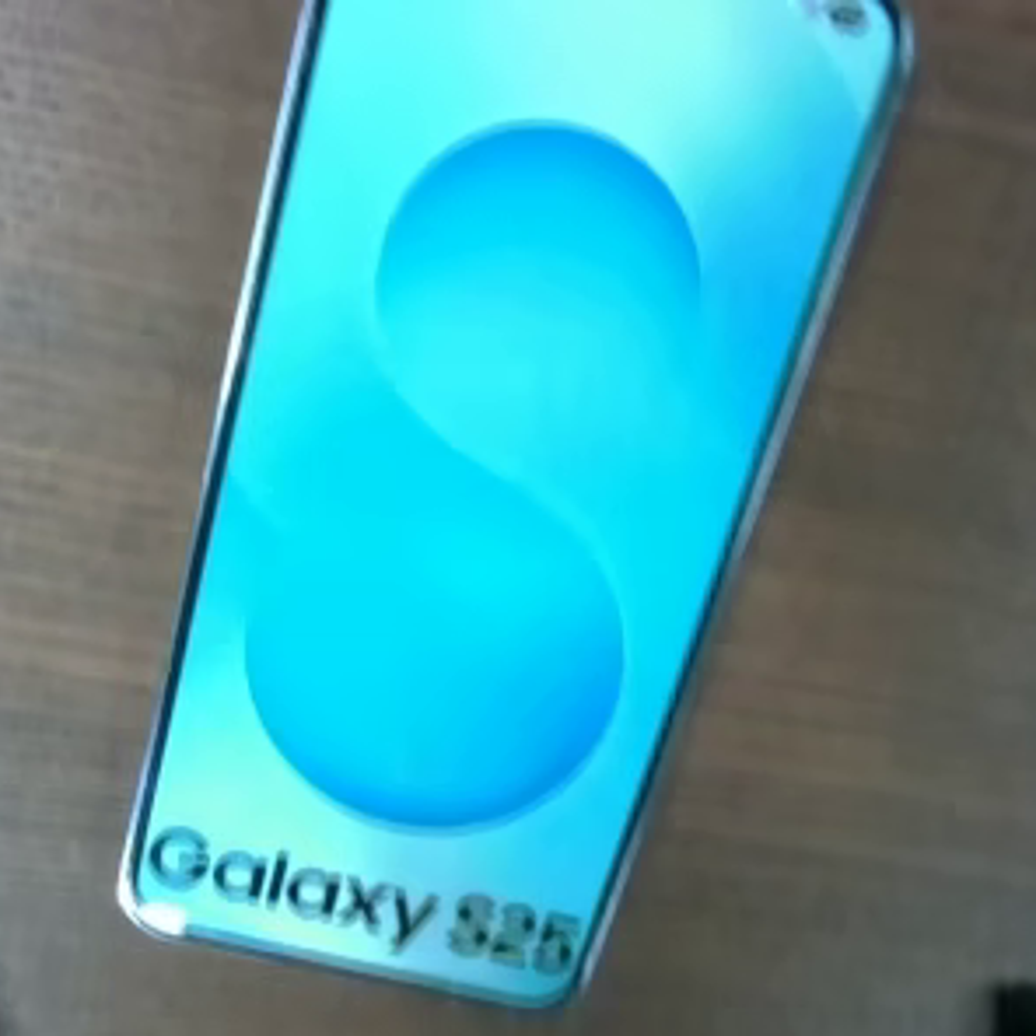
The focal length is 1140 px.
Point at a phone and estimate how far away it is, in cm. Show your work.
Pixel: (572, 169)
Endpoints: (222, 403), (749, 516)
Apparent size = sqrt((749 - 222)**2 + (516 - 403)**2) = 539 px
True size ~ 7.4 cm
Distance = focal length * true size / apparent size = 1140 * 7.4 / 539 = 15.7 cm
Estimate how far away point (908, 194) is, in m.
0.153
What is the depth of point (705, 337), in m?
0.150
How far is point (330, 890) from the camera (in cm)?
16.8
